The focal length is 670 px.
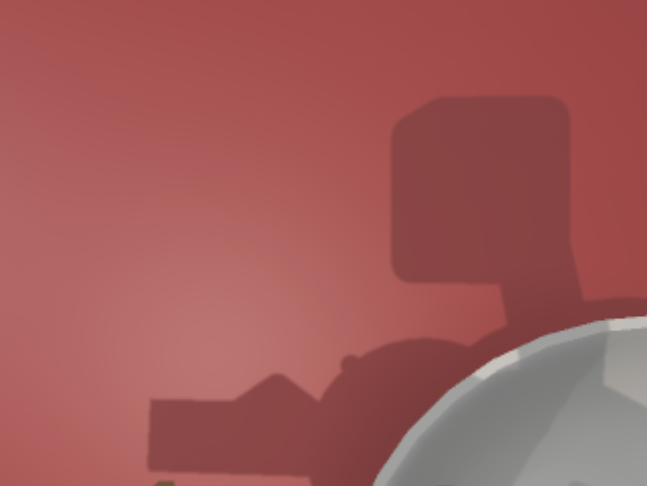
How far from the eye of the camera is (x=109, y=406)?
0.761 feet

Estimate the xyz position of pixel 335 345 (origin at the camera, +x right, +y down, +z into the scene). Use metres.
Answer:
(0.004, 0.036, 0.238)

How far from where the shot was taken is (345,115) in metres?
0.246

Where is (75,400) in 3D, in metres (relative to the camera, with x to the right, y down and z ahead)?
(-0.090, 0.057, 0.232)

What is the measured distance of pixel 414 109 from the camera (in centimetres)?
24.8

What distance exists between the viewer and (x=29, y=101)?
0.242 metres

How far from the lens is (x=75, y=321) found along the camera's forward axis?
0.235 metres

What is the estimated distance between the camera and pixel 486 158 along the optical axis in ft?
0.810

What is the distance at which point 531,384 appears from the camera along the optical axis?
0.214 m

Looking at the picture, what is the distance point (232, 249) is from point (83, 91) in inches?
3.17

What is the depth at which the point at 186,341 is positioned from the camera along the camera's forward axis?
236 mm

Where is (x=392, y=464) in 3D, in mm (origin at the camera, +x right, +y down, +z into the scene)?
(18, 59, 180)

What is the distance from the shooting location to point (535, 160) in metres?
0.248
